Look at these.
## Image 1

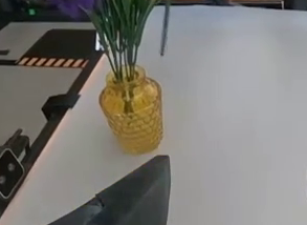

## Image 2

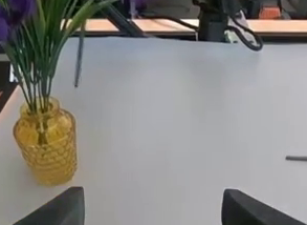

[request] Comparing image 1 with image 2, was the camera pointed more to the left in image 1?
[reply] Yes
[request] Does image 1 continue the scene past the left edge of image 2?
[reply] Yes
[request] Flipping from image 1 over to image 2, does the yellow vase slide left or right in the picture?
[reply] Left
